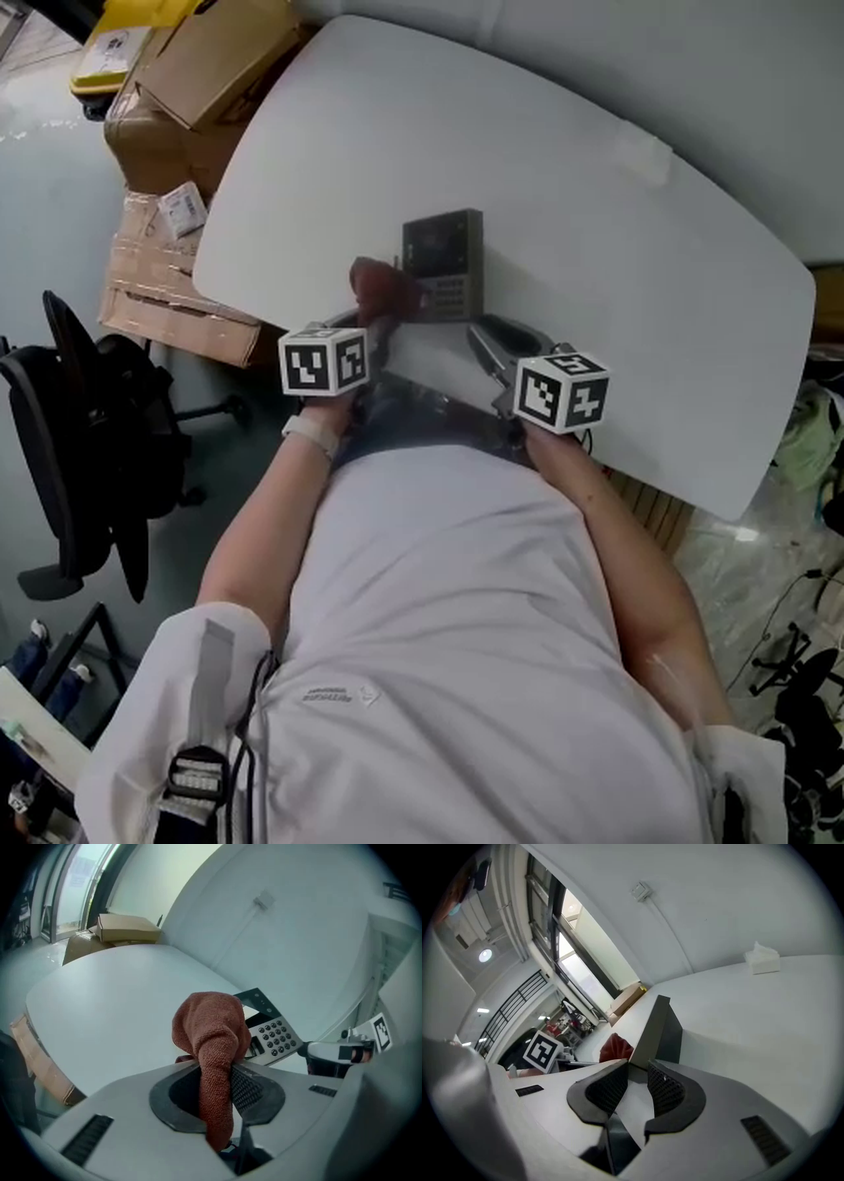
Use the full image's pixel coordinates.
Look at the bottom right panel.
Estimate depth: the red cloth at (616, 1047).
20.1 centimeters.
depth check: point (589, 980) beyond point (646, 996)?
Yes.
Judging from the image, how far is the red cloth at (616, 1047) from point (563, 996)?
432.0 centimeters.
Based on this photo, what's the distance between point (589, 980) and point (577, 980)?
33.0 centimeters.
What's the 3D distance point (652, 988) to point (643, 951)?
25.6 centimeters.
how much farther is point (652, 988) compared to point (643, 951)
11.9 centimeters.
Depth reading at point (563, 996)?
341.6 centimeters.
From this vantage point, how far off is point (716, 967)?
38.2 centimeters.
